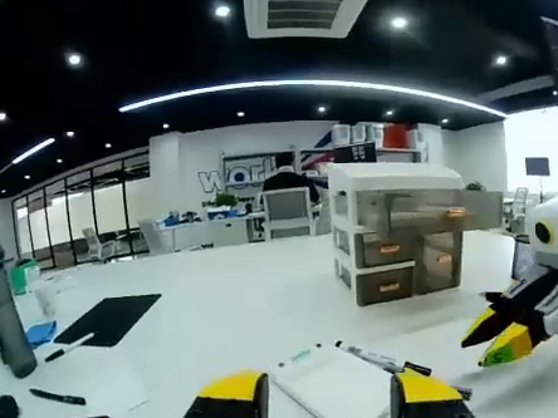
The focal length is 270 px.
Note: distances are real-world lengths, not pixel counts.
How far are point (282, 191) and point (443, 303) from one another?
213.9 centimetres

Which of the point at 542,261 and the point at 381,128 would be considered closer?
the point at 542,261

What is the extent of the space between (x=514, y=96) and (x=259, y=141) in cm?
526.2

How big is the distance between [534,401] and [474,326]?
0.12 m

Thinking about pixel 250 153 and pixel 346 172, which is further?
pixel 250 153

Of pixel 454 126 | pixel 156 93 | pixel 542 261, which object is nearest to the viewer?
pixel 542 261

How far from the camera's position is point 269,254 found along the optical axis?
94.2 cm

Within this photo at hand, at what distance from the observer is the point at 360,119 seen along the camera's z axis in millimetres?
5441

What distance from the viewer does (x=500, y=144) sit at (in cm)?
400.2

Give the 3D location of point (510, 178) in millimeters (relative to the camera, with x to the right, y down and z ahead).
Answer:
(4535, -839, 3804)

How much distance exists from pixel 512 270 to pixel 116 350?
834 mm

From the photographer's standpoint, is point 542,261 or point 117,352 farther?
point 117,352

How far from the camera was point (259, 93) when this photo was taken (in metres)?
4.42

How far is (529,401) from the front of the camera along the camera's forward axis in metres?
0.12

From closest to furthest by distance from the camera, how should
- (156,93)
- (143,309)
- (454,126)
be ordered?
(143,309) < (156,93) < (454,126)

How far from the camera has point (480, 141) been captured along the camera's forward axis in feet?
14.93

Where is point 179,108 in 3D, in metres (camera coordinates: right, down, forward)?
(-1.917, -1.906, 4.491)

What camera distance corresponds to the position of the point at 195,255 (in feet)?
3.54

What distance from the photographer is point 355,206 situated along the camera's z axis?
1.339 ft

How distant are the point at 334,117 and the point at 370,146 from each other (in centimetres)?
274.5

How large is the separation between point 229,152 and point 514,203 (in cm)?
553.2

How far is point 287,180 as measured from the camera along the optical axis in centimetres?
262.1

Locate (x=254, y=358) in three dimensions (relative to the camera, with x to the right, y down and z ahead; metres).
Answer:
(-0.040, 0.196, 0.315)
